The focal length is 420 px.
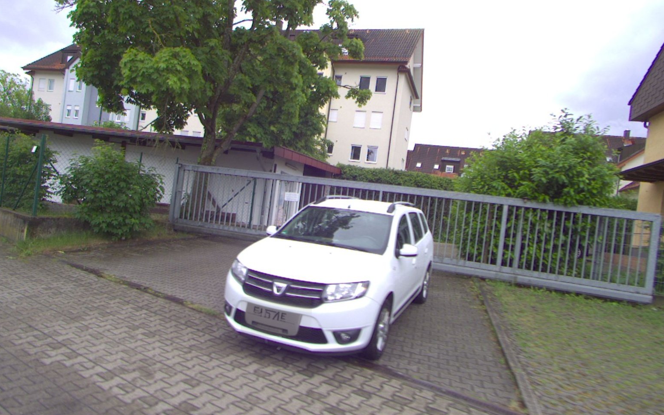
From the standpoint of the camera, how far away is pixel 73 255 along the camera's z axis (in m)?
7.81

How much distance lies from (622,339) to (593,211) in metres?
3.19

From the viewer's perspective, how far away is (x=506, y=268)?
8.89 metres

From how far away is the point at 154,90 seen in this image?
288 inches

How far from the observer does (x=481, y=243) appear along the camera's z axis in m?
9.35

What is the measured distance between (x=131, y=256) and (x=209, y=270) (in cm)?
180

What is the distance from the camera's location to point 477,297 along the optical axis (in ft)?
24.8

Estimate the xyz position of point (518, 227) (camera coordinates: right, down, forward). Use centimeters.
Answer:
(380, 39, 884)

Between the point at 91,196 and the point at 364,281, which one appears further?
the point at 91,196

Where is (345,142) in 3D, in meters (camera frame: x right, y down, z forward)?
(1.14, -5.20, 35.76)

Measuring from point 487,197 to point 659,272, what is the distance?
142 inches

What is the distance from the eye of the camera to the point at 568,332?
583cm

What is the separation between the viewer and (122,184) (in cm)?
844

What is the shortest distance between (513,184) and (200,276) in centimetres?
659

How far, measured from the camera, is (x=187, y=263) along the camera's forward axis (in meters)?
8.08

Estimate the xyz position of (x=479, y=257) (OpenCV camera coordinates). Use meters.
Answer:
(3.23, 1.05, 9.44)

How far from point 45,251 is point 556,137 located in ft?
34.9

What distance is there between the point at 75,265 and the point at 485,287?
287 inches

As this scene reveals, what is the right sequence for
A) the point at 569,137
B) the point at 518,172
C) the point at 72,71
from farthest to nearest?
the point at 72,71, the point at 518,172, the point at 569,137

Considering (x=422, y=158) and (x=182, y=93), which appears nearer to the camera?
(x=182, y=93)

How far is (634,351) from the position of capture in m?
5.38

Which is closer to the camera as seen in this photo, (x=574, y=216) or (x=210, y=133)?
(x=574, y=216)

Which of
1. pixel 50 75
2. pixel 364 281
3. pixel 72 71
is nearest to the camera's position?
pixel 364 281
